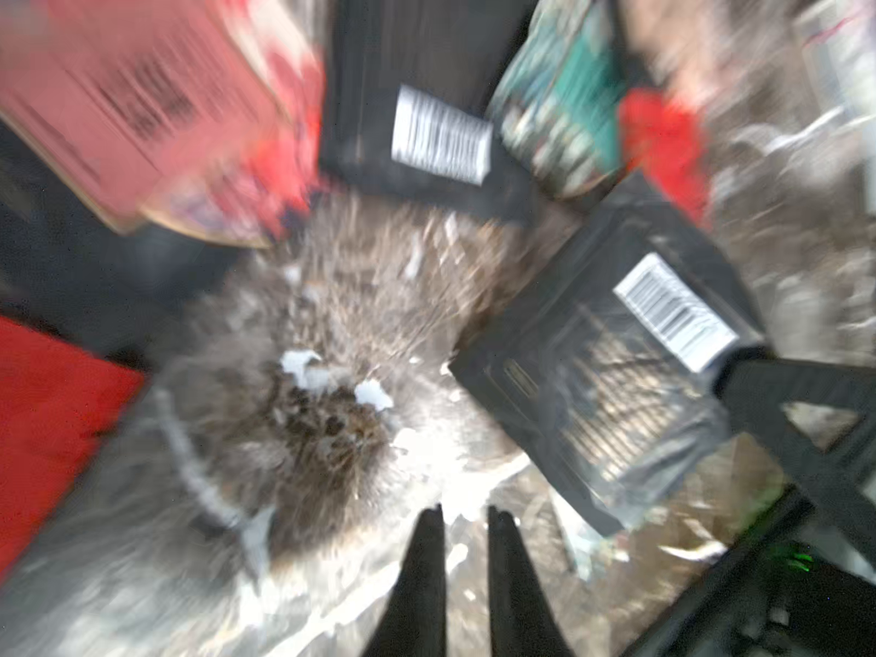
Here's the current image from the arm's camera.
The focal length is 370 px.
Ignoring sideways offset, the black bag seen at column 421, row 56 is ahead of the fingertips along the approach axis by 8 centimeters.
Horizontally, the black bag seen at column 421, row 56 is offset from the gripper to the left.
